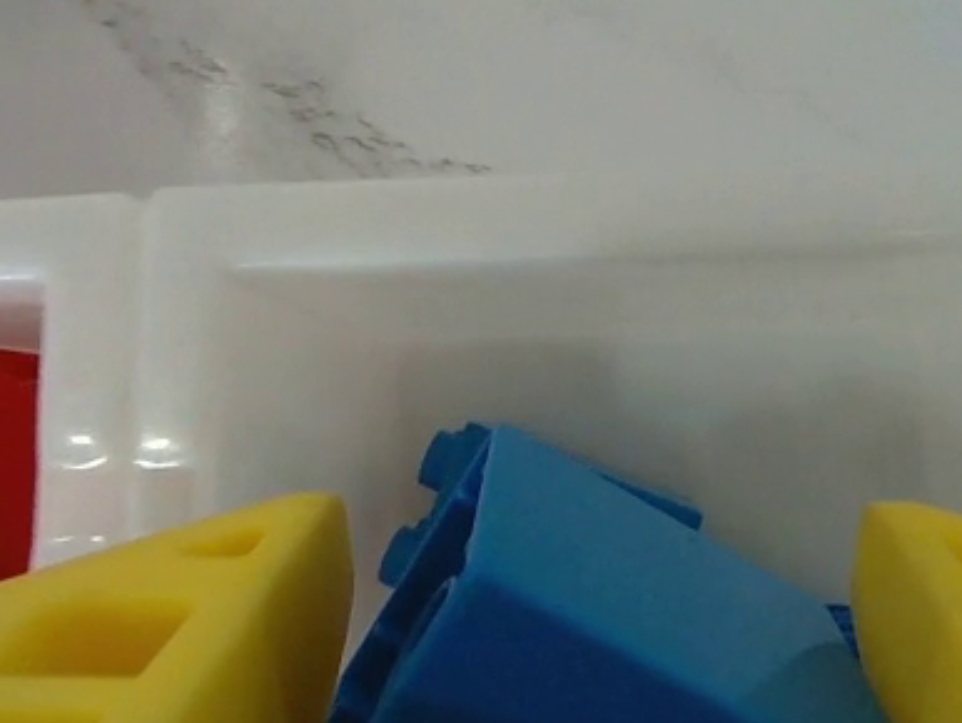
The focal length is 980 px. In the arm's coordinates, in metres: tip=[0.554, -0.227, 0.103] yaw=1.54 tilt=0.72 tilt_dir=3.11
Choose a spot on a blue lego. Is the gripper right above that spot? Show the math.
Blue lego: pixel (579, 674)
Spot straight below the gripper: (604, 549)
Gap right in the picture ≈ -0.001 m
Gap up in the picture ≈ -0.005 m
Picture right, in the arm's axes = (cos(yaw), sin(yaw)) = (cos(1.54), sin(1.54)) = (0.031, 1.000)
Picture up, in the arm's axes = (-sin(yaw), cos(yaw)) = (-1.000, 0.031)
Move = gap right × picture right + gap up × picture up = -0.001 × (0.031, 1.000) + (-0.005) × (-1.000, 0.031) = (0.005, -0.001) m
New position = tip + move = (0.554, -0.227) + (0.005, -0.001) = (0.559, -0.228) m
Distance to move = √(0.005² + (-0.001)²) = 0.005 m
Lined up (within 0.02 m)? 0.005 < 0.02, so yes
